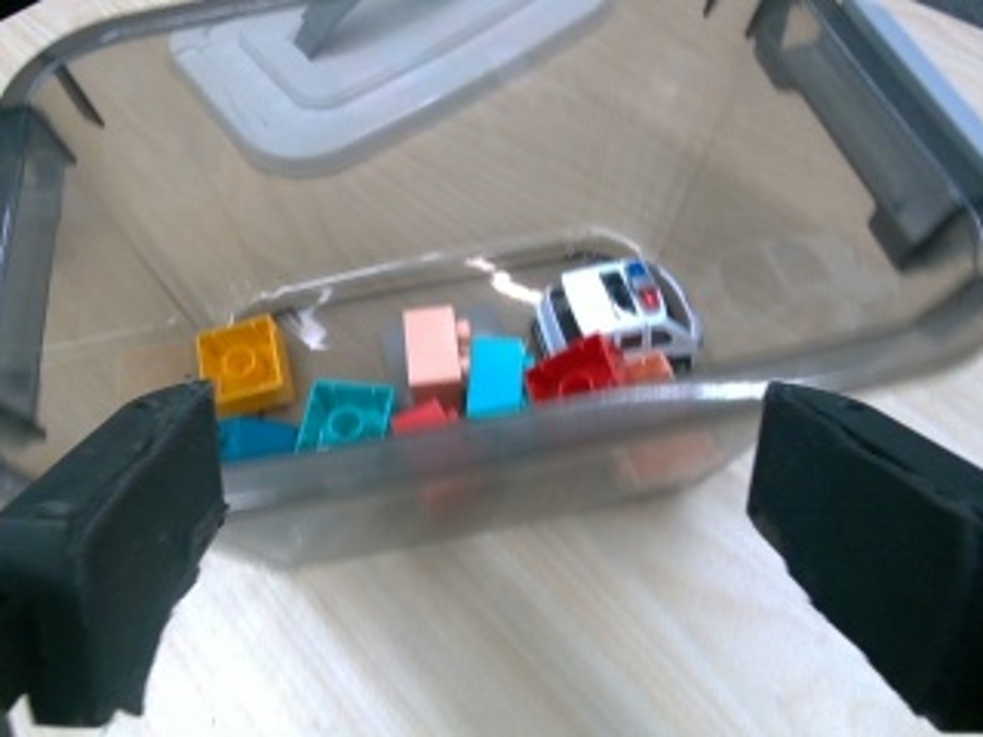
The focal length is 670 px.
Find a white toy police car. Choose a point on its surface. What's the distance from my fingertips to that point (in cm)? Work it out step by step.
Where the fingertips would meet: at (477, 419), depth ~ 11.2 cm
White toy police car: at (618, 299), depth ~ 24.5 cm
Ahead = object depth - fingertip depth = 24.5 - 11.2 = 13.3 cm
Right of the fingertips ~ 6.3 cm
Down from the fingertips ~ -3.4 cm
Distance = sqrt(ahead**2 + right**2 + down**2) = sqrt(13.3**2 + 6.3**2 + (-3.4)**2) = 15.1 cm
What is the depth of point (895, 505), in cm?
7.1
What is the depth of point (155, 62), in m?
0.22
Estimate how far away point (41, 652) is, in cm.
6.3
